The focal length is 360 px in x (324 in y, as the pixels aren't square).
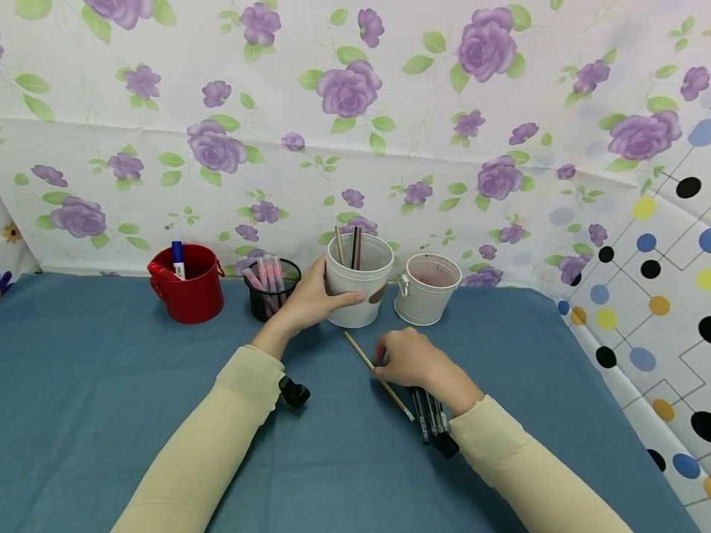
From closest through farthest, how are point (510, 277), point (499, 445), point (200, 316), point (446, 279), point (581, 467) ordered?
point (499, 445)
point (581, 467)
point (200, 316)
point (446, 279)
point (510, 277)

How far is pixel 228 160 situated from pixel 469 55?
375 millimetres

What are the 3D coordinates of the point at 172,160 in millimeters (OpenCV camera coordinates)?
(-272, -175, 536)

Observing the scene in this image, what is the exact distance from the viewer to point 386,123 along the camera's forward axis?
538mm

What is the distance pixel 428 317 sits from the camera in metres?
0.669

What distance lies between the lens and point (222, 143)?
1.753 ft

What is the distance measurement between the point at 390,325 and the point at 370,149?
33.7 cm

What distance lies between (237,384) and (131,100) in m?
0.429

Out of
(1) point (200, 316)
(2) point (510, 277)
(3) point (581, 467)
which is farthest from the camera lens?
(2) point (510, 277)

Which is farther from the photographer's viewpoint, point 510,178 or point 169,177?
point 510,178

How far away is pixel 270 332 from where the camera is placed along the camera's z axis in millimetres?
478

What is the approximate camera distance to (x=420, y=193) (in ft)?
2.029

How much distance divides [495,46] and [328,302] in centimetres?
44.3

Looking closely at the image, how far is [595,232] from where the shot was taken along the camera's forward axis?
0.658m

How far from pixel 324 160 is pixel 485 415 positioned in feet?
1.453

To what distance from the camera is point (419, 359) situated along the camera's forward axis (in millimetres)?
451

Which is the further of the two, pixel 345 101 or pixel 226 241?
pixel 226 241

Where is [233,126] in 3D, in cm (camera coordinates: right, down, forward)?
(-17.5, -22.2, 51.7)

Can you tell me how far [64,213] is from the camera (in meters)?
0.563

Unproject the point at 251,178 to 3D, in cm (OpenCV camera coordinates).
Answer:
(-16.5, -15.4, 57.3)

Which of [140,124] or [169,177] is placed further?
[169,177]

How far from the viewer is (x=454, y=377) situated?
0.424 metres

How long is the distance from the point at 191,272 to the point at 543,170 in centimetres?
61.1
